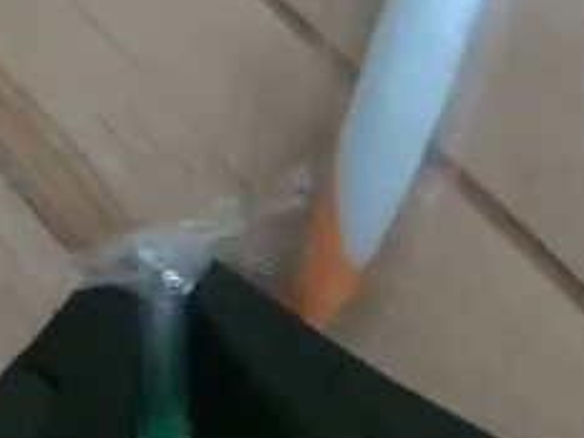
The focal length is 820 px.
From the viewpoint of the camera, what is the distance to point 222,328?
0.287ft

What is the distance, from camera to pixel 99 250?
0.366 feet

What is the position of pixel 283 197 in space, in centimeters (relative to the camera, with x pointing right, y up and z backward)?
(-0.2, 0.3, -10.9)

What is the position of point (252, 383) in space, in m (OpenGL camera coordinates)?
(-0.004, -0.015, -0.079)

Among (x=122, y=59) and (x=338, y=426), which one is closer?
(x=338, y=426)

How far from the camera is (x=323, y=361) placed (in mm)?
79

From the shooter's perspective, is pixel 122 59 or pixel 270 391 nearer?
pixel 270 391

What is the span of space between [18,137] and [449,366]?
0.064 m

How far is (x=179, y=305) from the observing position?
11.0 cm

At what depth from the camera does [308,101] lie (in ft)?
0.352

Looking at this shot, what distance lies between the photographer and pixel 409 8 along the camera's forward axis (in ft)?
0.333

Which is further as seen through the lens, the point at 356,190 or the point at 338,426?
the point at 356,190

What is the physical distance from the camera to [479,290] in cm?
10.8

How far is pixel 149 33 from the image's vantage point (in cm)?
10.8

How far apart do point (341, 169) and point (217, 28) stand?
0.080ft

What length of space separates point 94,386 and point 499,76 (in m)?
0.063

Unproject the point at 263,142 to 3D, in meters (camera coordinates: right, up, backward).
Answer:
(-0.004, 0.010, -0.108)

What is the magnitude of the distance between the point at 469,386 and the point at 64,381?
57 millimetres

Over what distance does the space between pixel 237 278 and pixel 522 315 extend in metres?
0.034

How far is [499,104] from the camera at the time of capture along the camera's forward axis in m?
0.105

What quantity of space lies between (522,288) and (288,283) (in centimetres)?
2.8
